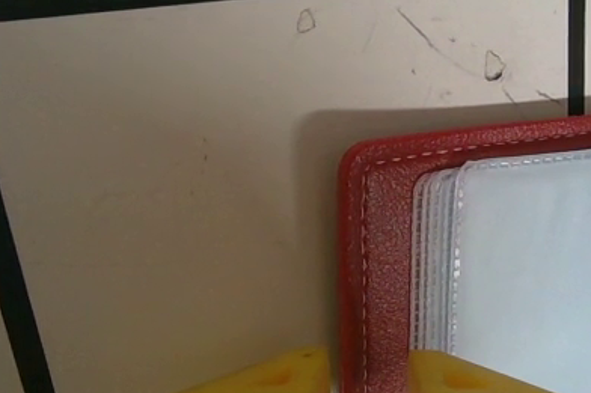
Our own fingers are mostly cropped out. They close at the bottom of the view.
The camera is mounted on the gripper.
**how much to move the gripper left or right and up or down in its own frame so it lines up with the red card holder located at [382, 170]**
right 0.2cm, up 2.7cm

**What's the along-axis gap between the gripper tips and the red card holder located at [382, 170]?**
around 1.9cm

